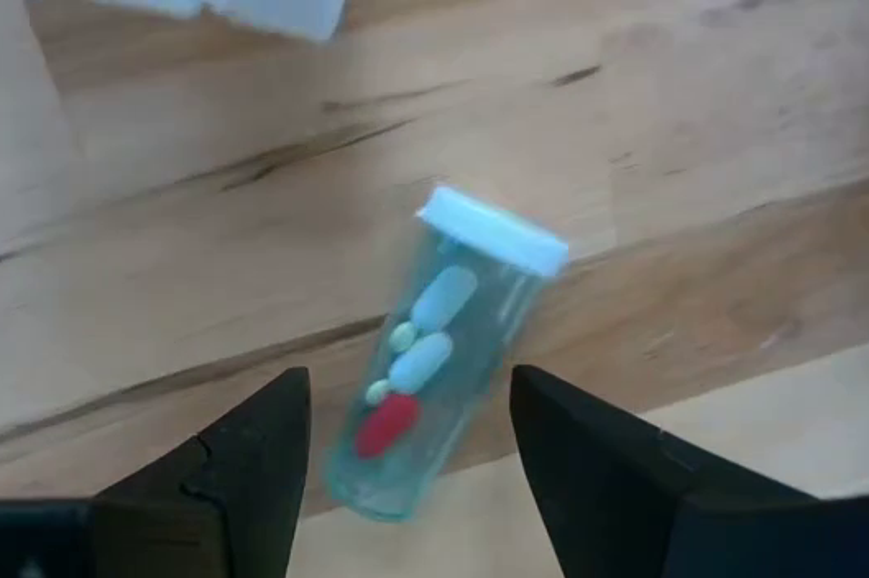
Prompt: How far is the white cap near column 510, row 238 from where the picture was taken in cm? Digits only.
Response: 11.1

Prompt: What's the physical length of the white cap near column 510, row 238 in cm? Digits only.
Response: 3.4

